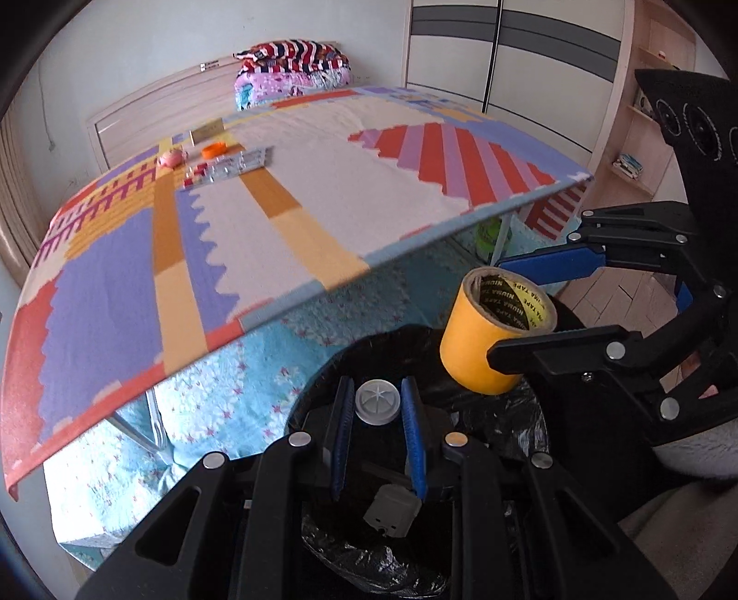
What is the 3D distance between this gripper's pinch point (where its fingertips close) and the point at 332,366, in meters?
0.104

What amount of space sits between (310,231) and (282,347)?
273 millimetres

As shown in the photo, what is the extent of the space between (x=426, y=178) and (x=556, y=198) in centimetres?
33.3

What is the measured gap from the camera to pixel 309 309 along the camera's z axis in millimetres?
441

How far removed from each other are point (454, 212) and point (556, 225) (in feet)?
1.219

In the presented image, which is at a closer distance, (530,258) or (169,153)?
(530,258)

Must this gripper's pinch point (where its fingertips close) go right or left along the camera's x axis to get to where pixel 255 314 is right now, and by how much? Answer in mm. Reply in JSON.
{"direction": "left", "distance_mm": 58}

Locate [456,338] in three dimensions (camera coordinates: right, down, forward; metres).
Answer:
(0.033, 0.009, 0.114)

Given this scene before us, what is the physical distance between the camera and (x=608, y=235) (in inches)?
3.93

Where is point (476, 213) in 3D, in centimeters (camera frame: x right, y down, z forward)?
(7.0, -7.2, 18.3)

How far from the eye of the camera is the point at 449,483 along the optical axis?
65 mm

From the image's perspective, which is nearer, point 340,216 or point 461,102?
point 340,216

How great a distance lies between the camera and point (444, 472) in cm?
6.9

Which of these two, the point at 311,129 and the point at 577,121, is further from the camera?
the point at 577,121

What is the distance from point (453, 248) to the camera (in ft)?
1.874

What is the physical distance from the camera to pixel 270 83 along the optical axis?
104.8cm

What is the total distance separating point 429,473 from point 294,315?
39.5 centimetres

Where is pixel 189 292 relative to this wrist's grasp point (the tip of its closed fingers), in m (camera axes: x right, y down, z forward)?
(-0.105, -0.048, 0.004)

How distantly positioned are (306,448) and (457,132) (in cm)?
38.8

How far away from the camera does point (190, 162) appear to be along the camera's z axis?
0.245 meters

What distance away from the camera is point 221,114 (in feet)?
4.304

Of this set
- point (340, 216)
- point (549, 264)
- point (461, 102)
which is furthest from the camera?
point (461, 102)

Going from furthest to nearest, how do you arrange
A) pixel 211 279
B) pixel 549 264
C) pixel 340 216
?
pixel 340 216, pixel 211 279, pixel 549 264

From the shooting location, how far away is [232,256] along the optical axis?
15.2 cm

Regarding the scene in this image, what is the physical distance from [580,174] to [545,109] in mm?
1529

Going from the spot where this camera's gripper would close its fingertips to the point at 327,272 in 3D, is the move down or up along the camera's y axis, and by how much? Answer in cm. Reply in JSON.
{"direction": "up", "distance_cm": 5.7}

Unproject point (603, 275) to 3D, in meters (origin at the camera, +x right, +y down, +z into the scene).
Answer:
(1.341, -0.241, 1.273)
